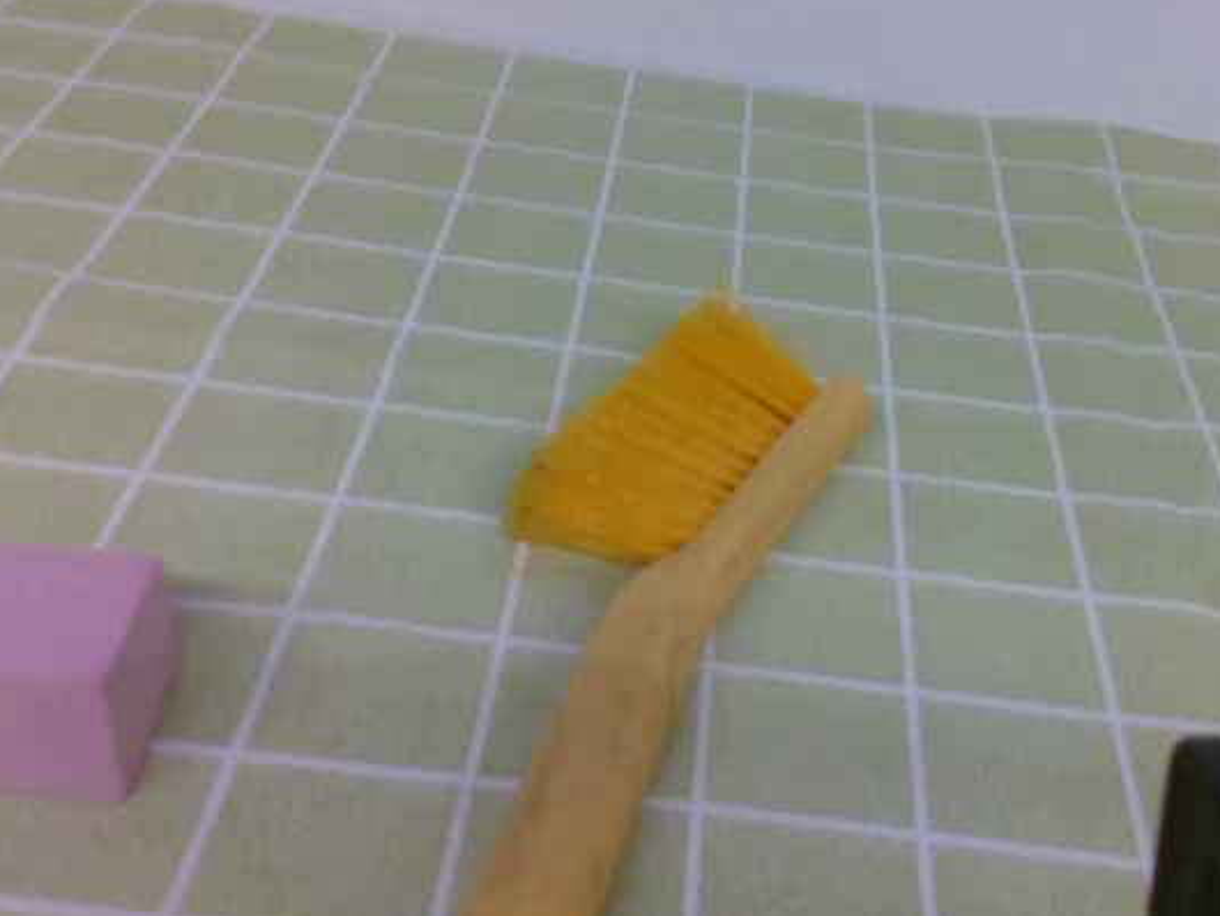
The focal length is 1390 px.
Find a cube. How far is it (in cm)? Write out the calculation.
Position in the image: (61, 666)
Edges: (78, 551), (78, 797)
Apparent size = 797 - 551 = 246 px
Real size: about 4.9 cm
Depth = focal length * real size / apparent size = 1390 * 4.9 / 246 = 27.7 cm
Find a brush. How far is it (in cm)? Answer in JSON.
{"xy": [661, 548], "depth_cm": 35.3}
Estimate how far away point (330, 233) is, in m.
0.45
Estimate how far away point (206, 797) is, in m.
0.29
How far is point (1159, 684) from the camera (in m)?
0.35
